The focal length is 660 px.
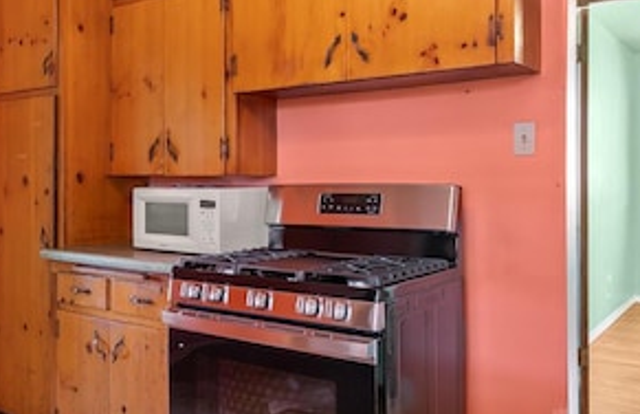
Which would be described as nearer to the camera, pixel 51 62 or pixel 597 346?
pixel 51 62

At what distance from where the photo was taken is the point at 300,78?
2.56m

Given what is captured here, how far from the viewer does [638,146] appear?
7.36 meters

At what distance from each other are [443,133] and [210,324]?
3.70ft

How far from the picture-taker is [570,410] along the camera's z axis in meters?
2.30

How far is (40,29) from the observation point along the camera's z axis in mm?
3120

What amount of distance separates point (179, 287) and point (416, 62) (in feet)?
3.66

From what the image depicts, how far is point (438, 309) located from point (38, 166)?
80.2 inches

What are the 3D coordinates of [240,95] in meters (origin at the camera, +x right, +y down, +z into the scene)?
(-0.34, -0.46, 2.79)

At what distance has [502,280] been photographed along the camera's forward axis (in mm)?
2422

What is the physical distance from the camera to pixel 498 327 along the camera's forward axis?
2.42 meters

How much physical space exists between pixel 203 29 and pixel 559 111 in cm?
145

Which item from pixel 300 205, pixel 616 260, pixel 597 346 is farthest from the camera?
pixel 616 260

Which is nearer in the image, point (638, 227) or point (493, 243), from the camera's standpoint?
point (493, 243)

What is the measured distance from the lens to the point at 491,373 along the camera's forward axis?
243 cm

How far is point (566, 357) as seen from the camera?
2299 millimetres

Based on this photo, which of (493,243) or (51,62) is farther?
(51,62)

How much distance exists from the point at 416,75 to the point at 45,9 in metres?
1.87

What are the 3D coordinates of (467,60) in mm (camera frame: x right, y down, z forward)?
(457, -460, 2193)

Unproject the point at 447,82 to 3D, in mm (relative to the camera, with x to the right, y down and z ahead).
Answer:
(461, -455, 2545)

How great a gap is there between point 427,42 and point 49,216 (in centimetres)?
193

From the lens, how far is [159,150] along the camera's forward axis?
3.01 meters

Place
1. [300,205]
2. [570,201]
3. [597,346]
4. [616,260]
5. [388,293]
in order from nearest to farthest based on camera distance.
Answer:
[388,293] < [570,201] < [300,205] < [597,346] < [616,260]
